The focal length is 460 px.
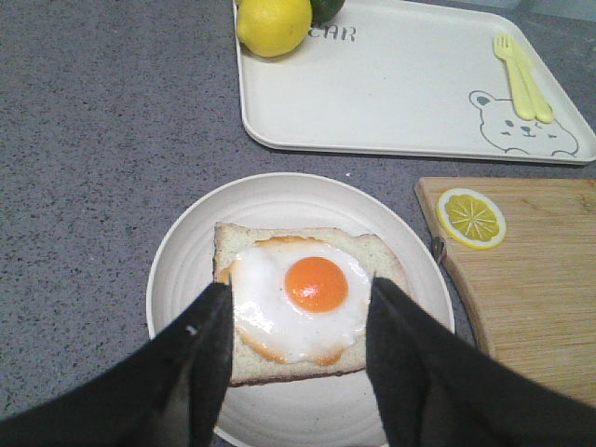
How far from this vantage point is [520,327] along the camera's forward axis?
0.331 meters

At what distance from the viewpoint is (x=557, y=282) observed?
36.5 centimetres

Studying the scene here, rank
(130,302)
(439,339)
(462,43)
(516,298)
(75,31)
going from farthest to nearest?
(462,43) > (75,31) > (516,298) > (130,302) > (439,339)

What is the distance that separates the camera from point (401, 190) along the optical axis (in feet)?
1.343

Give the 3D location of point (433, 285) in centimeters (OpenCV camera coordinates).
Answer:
(9.6, 5.9, 32.6)

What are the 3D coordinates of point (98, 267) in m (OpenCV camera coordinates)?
(-0.133, 0.043, 0.305)

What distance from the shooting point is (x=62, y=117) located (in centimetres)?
37.7

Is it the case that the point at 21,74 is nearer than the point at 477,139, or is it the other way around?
the point at 21,74

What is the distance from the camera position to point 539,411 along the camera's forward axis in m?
0.064

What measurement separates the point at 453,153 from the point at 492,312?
16.4cm

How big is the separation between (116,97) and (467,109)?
356 mm

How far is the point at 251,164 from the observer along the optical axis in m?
0.389

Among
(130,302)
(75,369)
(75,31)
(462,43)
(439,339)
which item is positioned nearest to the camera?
(439,339)

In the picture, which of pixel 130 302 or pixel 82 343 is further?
pixel 130 302

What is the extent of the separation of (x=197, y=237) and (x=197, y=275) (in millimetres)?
27

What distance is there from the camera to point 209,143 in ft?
1.288

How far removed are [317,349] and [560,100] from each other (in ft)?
1.446

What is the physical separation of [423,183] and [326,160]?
3.43 inches

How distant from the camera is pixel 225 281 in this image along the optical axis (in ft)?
0.953

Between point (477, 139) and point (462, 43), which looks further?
point (462, 43)

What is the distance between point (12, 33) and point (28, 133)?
133 millimetres

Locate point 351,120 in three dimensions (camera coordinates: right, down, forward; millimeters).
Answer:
(52, -81, 448)

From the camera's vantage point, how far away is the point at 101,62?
0.427 m
